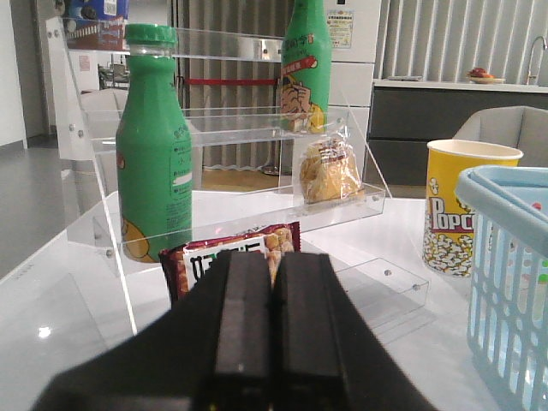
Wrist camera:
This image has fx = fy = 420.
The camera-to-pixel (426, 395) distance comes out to 0.383 metres.
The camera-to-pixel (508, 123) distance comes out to 1.701 metres.
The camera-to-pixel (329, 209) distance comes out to 0.503 metres.
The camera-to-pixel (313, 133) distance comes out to 0.556 metres.
